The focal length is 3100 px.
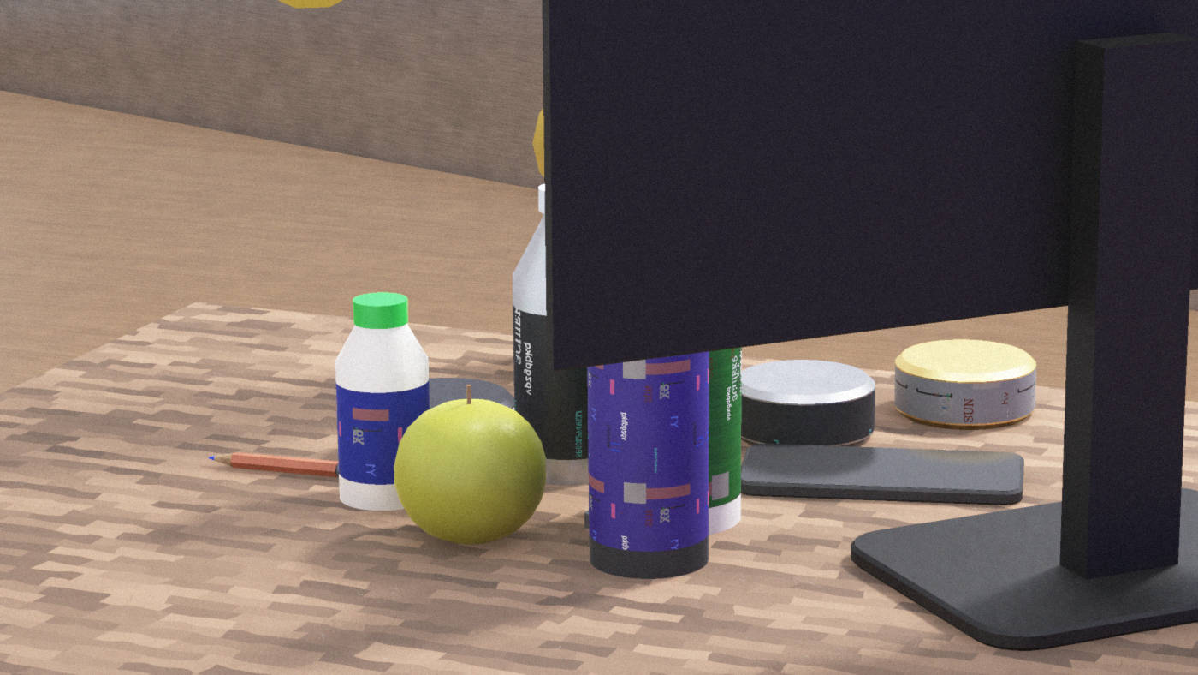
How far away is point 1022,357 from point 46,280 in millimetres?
3207

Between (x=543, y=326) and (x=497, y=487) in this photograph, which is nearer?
(x=497, y=487)

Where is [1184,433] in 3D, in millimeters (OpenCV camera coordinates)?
(347, 57, 1835)

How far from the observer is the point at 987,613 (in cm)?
151.2

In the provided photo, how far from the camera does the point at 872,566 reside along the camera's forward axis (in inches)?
62.66

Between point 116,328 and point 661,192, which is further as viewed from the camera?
point 116,328

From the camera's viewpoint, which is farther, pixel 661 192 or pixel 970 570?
pixel 970 570

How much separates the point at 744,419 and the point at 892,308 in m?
0.321

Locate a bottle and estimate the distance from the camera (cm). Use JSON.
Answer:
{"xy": [377, 398], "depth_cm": 169.1}

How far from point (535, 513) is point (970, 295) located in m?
0.305

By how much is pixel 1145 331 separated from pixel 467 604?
0.365 meters

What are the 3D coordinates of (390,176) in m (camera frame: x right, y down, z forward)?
(-0.377, -0.290, 5.604)

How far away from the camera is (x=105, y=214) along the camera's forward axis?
532.4 cm

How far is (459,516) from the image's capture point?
161.7 cm

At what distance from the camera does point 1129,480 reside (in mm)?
1555

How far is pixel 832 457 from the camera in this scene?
176.7 cm

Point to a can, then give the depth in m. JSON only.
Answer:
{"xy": [965, 385], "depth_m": 1.835}

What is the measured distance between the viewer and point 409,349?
1.697 m

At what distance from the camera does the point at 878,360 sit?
14.367ft
